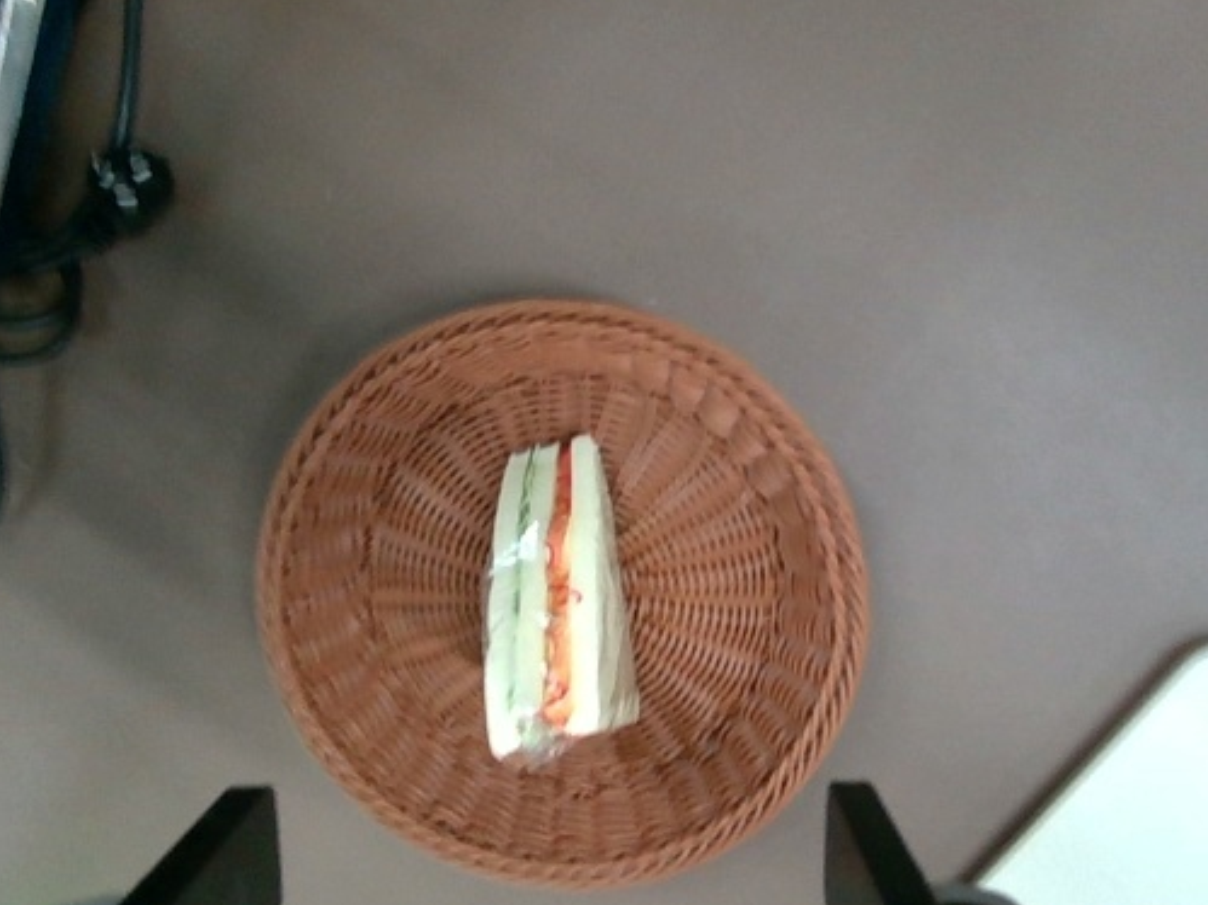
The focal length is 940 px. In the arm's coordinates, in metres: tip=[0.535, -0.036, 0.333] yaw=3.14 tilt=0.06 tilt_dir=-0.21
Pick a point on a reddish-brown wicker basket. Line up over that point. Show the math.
Reddish-brown wicker basket: at (741, 548)
Going straight down, the gripper lands at: (684, 496)
Offset right in the picture ≈ 0.029 m
Offset up in the picture ≈ -0.027 m
Picture right, in the arm's axes = (cos(yaw), sin(yaw)) = (cos(3.14), sin(3.14)) = (-1.000, 0.002)
Picture up, in the arm's axes = (-sin(yaw), cos(yaw)) = (-0.002, -1.000)
Move = offset right × picture right + offset up × picture up = 0.029 × (-1.000, 0.002) + (-0.027) × (-0.002, -1.000) = (-0.029, 0.027) m
Goal = tip + move = (0.535, -0.036) + (-0.029, 0.027) = (0.506, -0.009) m
Length of the move = √((-0.029)² + 0.027²) = 0.040 m
Lined up to begin with (within 0.02 m)? 0.040 ≥ 0.02, so no
